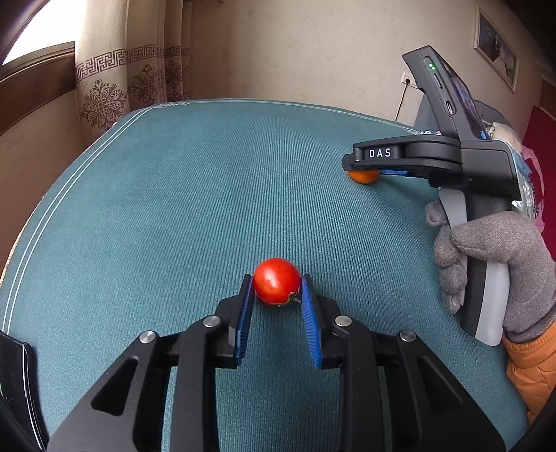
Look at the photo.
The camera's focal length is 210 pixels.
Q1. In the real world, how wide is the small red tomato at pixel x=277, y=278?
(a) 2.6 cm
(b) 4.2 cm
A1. a

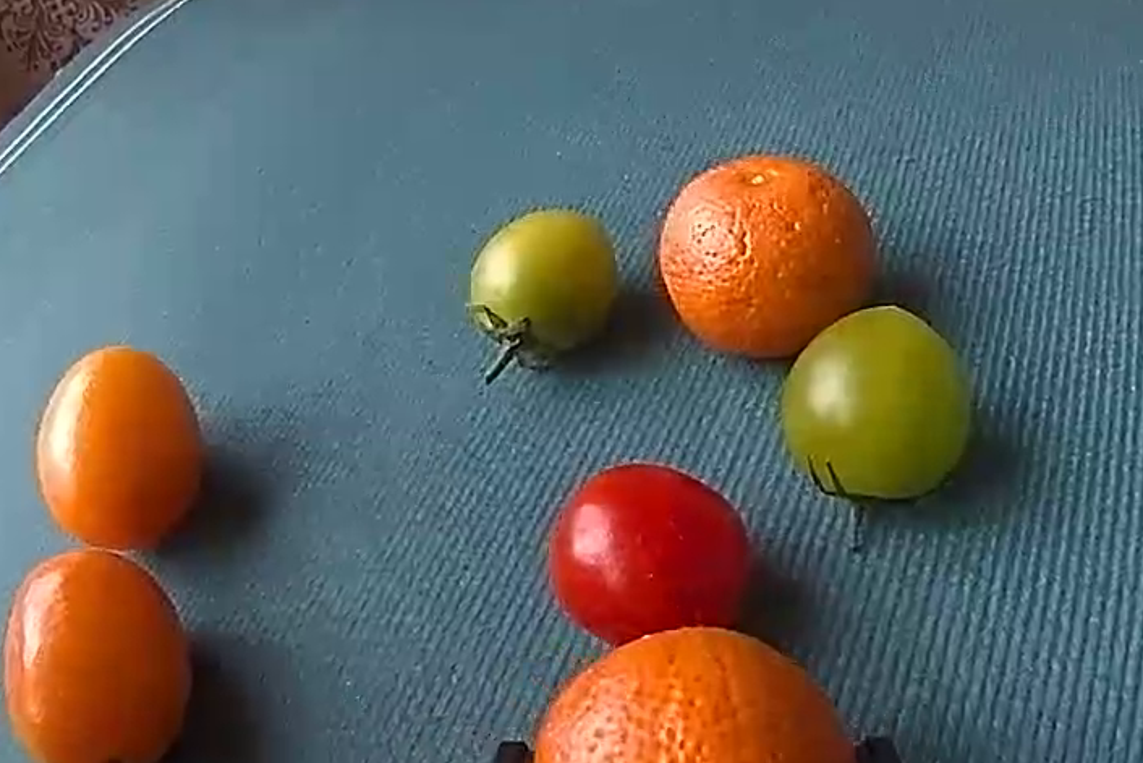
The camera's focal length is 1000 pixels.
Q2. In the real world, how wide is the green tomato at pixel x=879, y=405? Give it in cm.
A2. 2.9 cm.

